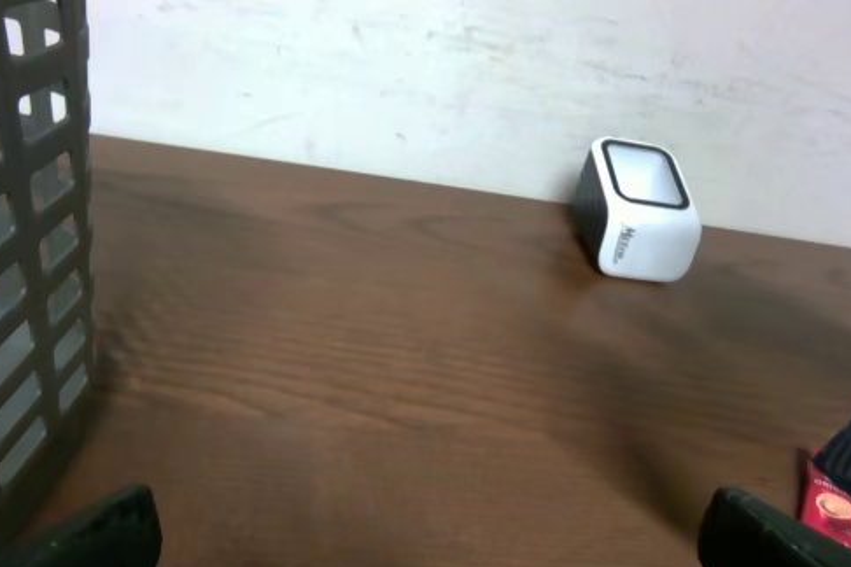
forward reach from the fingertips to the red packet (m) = 0.168
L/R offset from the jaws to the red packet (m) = right: 0.228
